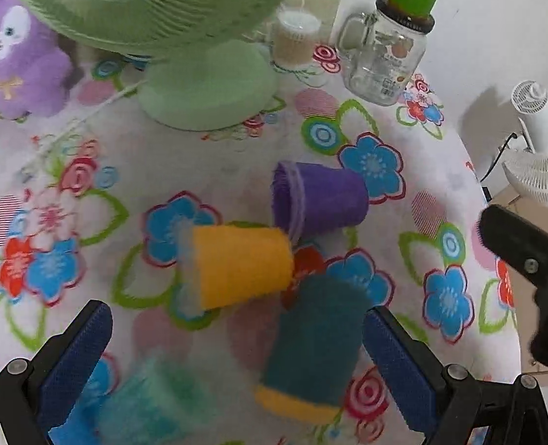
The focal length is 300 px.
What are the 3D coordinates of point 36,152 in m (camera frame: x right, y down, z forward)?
(-0.292, -0.088, 0.281)

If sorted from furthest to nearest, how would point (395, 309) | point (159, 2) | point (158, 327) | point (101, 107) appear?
1. point (101, 107)
2. point (395, 309)
3. point (158, 327)
4. point (159, 2)

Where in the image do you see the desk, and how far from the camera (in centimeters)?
(46,189), 26.6 centimeters

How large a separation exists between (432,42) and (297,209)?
0.472 meters

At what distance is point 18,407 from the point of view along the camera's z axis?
42 millimetres

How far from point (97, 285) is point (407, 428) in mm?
334

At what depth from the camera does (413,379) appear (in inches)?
2.99

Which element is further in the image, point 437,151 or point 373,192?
point 437,151

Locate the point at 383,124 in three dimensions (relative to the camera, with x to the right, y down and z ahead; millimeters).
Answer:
(146, -126, 360)

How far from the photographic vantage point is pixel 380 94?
0.349 m

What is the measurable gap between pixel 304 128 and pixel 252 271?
19.7cm

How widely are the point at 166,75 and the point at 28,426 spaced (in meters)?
0.363

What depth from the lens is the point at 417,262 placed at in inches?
11.52

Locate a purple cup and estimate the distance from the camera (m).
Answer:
[323, 199], 0.236 m

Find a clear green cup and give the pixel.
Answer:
[154, 409]

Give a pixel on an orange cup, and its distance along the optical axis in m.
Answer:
(240, 270), 0.207 m

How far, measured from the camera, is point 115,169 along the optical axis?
0.942 ft

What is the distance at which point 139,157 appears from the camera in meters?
0.296

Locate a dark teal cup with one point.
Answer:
(313,358)

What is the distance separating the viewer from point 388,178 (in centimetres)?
32.6

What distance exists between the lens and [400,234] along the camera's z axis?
0.301m

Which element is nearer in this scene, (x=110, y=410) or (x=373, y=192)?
(x=110, y=410)
